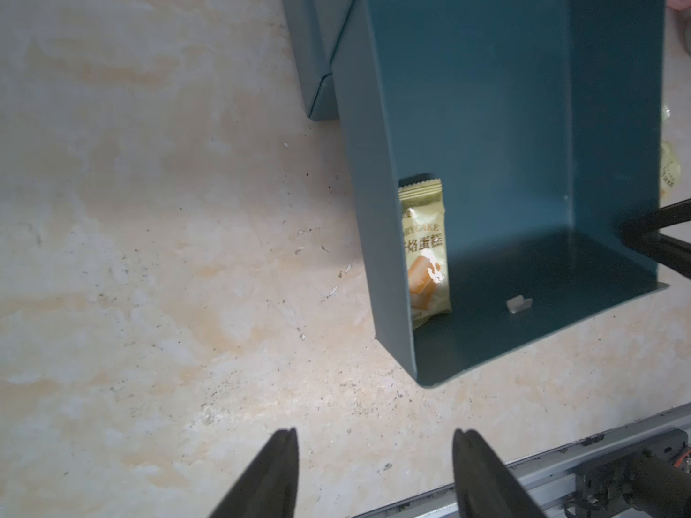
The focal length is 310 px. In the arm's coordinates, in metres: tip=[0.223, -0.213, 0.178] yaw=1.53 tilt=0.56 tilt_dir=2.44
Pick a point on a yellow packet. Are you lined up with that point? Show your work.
Yellow packet: at (420, 195)
Spot straight below the gripper: (285, 310)
Error right in the picture ≈ 0.064 m
Error up in the picture ≈ 0.078 m
Picture right, in the arm's axes = (cos(yaw), sin(yaw)) = (cos(1.53), sin(1.53)) = (0.041, 0.999)
Picture up, in the arm's axes = (-sin(yaw), cos(yaw)) = (-0.999, 0.041)
Move = error right × picture right + error up × picture up = 0.064 × (0.041, 0.999) + 0.078 × (-0.999, 0.041) = (-0.075, 0.067) m
Goal = tip + move = (0.223, -0.213) + (-0.075, 0.067) = (0.148, -0.146) m
Distance to move = √((-0.075)² + 0.067²) = 0.101 m
Lined up (within 0.02 m)? 0.101 ≥ 0.02, so no
